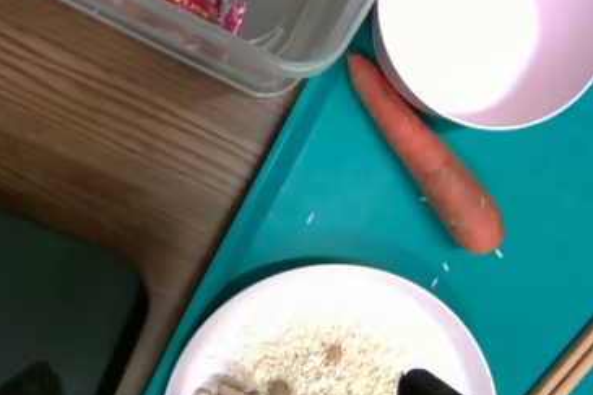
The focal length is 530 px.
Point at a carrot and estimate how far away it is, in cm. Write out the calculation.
Pixel: (463, 204)
Endpoints: (366, 59), (493, 249)
Size in the image = √((493 − 366)² + (249 − 59)²) = 229 px
Actual size ≈ 12.3 cm
Distance from the camera = focal length × actual size / size in the image = 530 × 12.3 / 229 = 28.5 cm
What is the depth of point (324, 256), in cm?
29.9
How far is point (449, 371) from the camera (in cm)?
29.6
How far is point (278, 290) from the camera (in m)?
0.288
